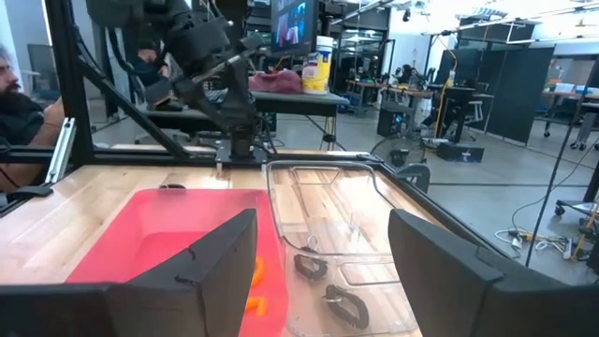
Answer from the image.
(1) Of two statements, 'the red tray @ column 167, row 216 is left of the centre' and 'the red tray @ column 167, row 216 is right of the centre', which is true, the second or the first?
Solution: the first
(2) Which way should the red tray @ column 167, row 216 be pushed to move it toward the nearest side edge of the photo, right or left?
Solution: left
